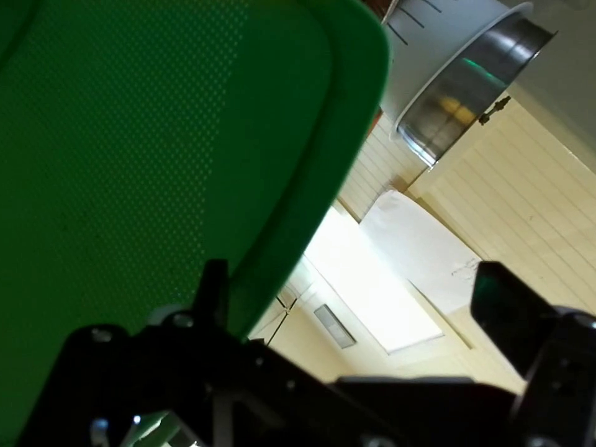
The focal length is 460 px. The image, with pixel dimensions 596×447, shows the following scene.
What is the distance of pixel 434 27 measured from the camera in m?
0.620

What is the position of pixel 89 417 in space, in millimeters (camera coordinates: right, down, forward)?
(-38, 35, 79)

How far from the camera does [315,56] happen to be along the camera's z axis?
6.56 inches

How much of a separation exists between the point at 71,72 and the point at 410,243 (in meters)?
2.594

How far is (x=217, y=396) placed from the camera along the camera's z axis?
0.308 feet

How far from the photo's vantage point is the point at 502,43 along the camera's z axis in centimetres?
61.7

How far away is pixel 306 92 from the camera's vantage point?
168 millimetres

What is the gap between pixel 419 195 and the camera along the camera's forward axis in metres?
2.397

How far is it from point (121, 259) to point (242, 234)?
5.8cm

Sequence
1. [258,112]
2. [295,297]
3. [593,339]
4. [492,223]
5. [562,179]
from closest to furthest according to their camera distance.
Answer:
[593,339] < [258,112] < [562,179] < [492,223] < [295,297]

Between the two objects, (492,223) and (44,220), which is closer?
(44,220)

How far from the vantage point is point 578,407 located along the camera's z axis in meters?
0.083

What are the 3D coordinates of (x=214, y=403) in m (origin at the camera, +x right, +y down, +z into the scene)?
(-0.018, 0.038, 0.095)

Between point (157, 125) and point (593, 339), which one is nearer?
point (593, 339)

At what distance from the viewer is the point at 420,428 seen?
8.5 cm

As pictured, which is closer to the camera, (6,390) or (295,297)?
(6,390)

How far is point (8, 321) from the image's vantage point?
20.8cm

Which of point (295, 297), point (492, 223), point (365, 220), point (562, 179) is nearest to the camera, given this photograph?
point (562, 179)

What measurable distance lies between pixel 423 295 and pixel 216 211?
2.899 m

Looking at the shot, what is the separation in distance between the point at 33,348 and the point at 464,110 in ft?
1.940

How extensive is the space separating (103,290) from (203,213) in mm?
59

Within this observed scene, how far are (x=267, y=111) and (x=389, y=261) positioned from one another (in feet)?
9.343

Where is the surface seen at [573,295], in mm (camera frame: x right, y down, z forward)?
(1219, 323, 2128)
